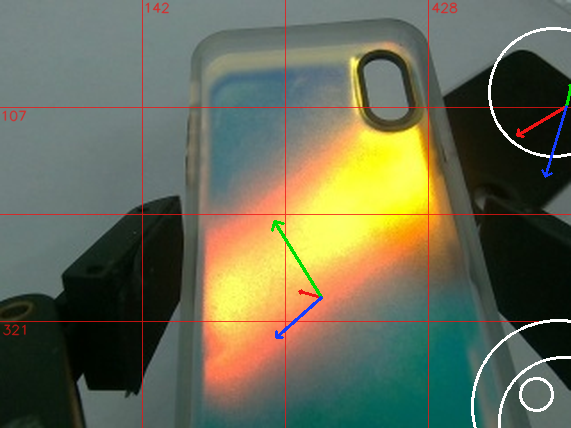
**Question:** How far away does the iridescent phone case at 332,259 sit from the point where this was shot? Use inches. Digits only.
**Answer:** 3.4

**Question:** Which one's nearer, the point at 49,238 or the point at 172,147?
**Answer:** point at 49,238

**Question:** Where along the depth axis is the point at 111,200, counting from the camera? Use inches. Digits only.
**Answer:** 7.1

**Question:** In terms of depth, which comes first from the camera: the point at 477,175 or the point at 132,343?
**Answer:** point at 132,343

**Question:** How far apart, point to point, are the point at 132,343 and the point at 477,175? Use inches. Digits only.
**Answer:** 6.9

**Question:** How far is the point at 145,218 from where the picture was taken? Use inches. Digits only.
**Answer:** 3.2

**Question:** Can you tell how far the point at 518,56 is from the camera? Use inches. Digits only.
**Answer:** 9.2

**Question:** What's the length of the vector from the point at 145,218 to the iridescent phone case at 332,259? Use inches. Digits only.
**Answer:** 1.6

